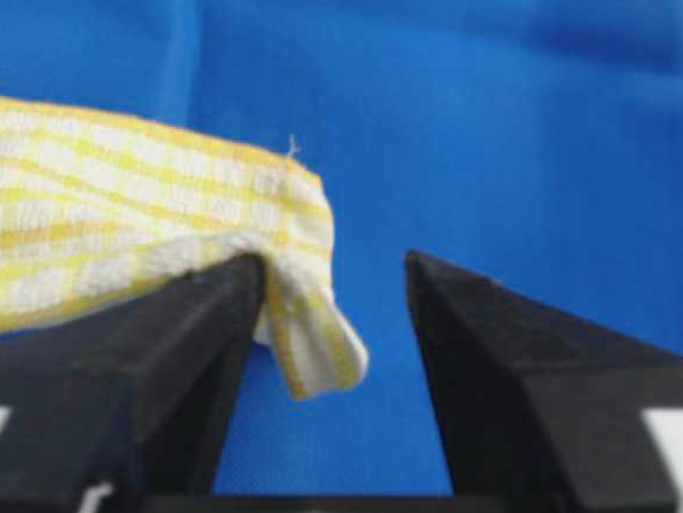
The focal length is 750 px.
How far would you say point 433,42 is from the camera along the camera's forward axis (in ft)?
0.933

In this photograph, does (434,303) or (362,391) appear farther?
(362,391)

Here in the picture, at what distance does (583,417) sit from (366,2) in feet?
0.751

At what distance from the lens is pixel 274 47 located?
26.2 centimetres

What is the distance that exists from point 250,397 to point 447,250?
8.5cm

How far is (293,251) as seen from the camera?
23.3cm

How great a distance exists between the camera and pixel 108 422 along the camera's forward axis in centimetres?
8.0

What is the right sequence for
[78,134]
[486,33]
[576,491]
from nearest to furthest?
[576,491], [78,134], [486,33]

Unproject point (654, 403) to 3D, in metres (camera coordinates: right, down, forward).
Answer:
(0.034, 0.016, 0.082)

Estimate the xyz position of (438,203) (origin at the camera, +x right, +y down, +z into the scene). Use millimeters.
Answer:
(34, -19, 263)

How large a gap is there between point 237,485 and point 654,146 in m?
0.211

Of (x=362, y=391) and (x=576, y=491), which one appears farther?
(x=362, y=391)

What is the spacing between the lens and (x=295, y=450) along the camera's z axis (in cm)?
22.2

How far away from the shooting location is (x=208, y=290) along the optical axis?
0.417ft

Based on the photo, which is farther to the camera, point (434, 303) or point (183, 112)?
point (183, 112)

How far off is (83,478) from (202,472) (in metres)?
0.055

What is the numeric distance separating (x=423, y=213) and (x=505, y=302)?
0.458 feet

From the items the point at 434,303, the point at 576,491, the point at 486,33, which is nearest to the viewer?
the point at 576,491

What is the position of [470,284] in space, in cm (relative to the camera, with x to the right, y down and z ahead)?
(2.3, 0.5, 13.4)

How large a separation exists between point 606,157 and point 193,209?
165mm

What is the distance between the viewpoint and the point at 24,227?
197mm

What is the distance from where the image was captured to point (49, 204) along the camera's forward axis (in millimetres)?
203

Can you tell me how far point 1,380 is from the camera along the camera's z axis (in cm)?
8.4
